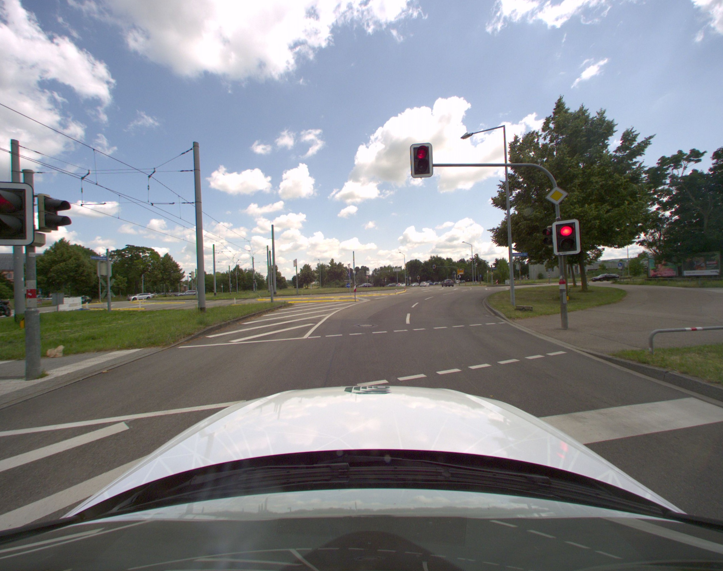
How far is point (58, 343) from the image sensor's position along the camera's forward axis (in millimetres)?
7594

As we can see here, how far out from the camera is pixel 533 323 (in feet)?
31.3

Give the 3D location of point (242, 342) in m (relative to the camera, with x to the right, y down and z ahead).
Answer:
(-3.07, 1.46, 7.22)

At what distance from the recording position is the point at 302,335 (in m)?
8.05

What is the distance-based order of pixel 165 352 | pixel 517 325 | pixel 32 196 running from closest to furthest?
pixel 32 196
pixel 165 352
pixel 517 325

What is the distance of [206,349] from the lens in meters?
6.57

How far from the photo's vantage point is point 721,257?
3396 cm

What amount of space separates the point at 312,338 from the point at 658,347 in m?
7.44

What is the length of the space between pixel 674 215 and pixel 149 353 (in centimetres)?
5257

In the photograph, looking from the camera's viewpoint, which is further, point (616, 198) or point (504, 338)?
point (616, 198)

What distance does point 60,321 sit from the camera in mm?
14388

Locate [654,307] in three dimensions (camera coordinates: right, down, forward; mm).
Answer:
(12324, 898, 11550)

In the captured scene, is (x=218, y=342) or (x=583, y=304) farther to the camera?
(x=583, y=304)

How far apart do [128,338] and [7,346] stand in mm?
4042

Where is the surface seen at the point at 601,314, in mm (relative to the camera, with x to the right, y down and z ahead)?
(9068, 1069, 10408)

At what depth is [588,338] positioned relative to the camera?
691 centimetres

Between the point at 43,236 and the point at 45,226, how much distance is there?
206 mm

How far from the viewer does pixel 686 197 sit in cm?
3373

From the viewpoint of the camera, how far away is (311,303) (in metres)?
19.5

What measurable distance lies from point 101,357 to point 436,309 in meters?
12.9

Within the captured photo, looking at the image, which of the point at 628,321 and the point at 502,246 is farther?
the point at 502,246

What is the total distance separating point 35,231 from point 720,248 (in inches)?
2370

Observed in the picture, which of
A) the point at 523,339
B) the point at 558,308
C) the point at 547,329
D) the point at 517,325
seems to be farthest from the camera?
the point at 558,308
